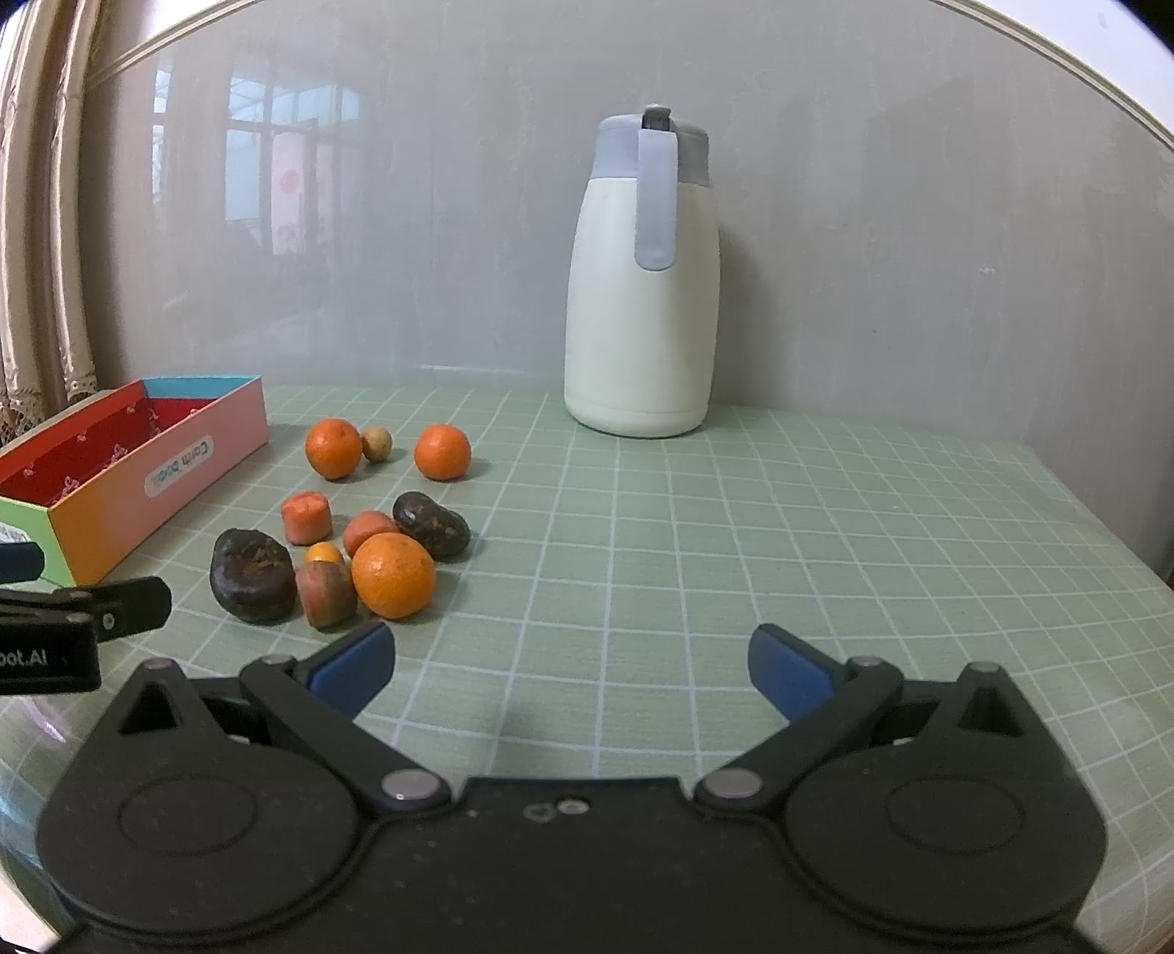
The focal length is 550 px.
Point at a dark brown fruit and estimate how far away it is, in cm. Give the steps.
Location: (438, 528)
Edge pixels: (398, 497), (464, 549)
Size in the image = √((464 − 398)² + (549 − 497)²) = 84 px
Physical size ≈ 4.3 cm
Depth = focal length × physical size / size in the image = 550 × 4.3 / 84 = 28.2 cm
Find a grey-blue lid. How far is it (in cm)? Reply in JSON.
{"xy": [617, 140], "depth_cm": 34.8}
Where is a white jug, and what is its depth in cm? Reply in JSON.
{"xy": [642, 289], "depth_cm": 38.3}
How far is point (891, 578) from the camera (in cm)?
27.5
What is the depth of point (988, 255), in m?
0.43
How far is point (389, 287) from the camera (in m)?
0.53
